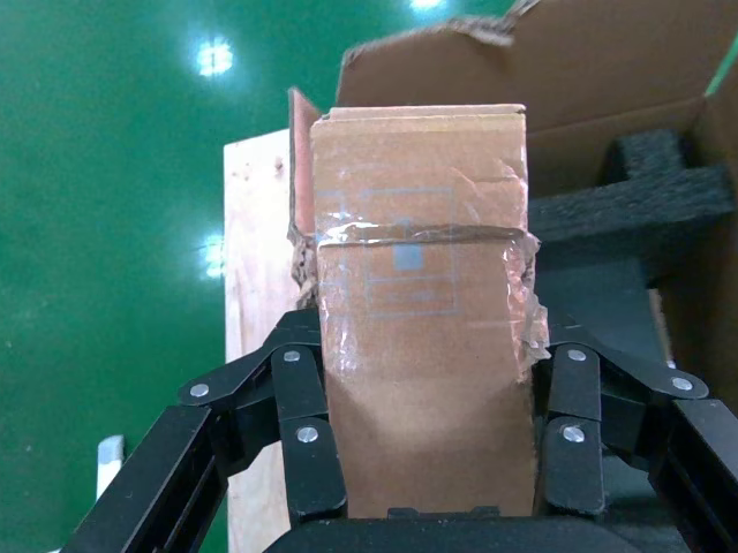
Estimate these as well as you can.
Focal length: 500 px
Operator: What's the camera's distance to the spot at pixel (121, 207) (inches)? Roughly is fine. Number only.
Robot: 23
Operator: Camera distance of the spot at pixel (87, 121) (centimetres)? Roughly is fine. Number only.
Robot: 63
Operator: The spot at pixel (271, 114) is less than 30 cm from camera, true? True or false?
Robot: False
